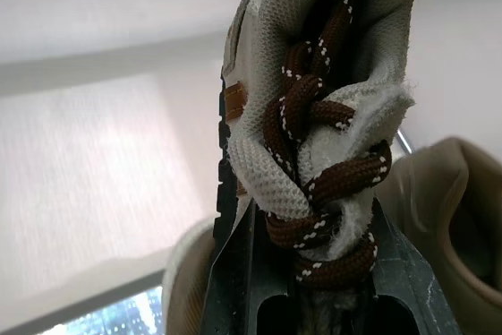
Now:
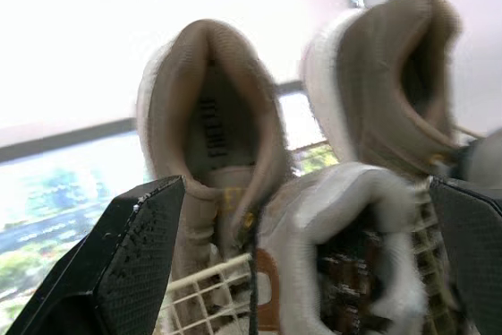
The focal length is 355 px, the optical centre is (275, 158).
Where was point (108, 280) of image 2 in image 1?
on the gripper
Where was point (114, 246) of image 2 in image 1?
on the gripper
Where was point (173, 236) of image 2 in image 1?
on the gripper
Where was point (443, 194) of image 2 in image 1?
on the gripper
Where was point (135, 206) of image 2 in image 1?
on the gripper
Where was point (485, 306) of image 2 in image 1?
on the gripper
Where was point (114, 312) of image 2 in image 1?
on the gripper
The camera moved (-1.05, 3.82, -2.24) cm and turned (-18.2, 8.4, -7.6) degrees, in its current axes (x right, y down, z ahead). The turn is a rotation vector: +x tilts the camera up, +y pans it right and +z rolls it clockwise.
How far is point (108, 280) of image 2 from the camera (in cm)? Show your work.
Same point in image 1: it moves with the camera, so can't triangulate
Depth by eye ~ 6.1 cm
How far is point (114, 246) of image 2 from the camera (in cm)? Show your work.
Same point in image 1: it moves with the camera, so can't triangulate
Depth by eye ~ 6.4 cm
